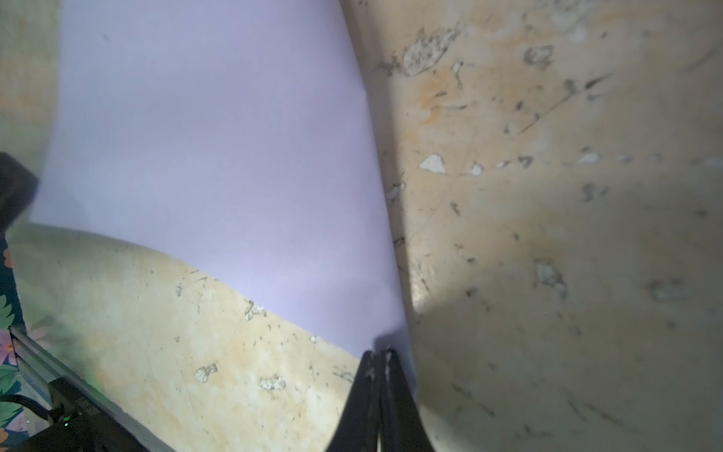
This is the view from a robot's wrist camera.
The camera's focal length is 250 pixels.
### Distance of pixel x=214, y=288 from the lens, in mm? A rough figure will do. Digits only.
130

### Does pixel x=559, y=339 appear deeper in the image than the paper near x=214, y=157? Reply YES or NO.
NO

### From pixel x=261, y=244, how far is the paper near x=214, y=157, in mm? A rough figure will do. Digits only.
38

### Where along the depth axis is pixel x=116, y=398, counting from the camera, in mm? A rough figure will do. Digits only.
208

### I want to know how far pixel x=446, y=402 is from the camera. [mm] A rough figure will do. Digits only.
83

### how far is it pixel x=214, y=288 to pixel x=559, y=339
[mm] A rough figure will do. Digits only.
146

### Camera distance of pixel x=418, y=273, in mm? A rough figure will do. Digits only.
82

